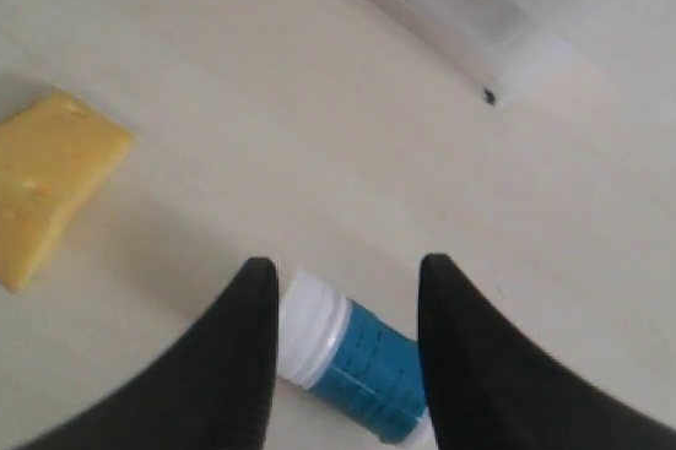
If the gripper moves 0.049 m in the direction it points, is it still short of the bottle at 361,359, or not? yes
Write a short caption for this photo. Gripper closing around a small blue-and-white bottle
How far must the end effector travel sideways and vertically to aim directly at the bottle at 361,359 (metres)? right: 0.004; down: 0.080
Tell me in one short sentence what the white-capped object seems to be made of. It seems to be made of plastic.
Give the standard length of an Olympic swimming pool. 50 metres
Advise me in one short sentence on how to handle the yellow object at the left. Grip it gently by its sides so that it isn't squashed or marked, in case it's soft.
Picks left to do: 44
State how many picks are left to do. 44 picks
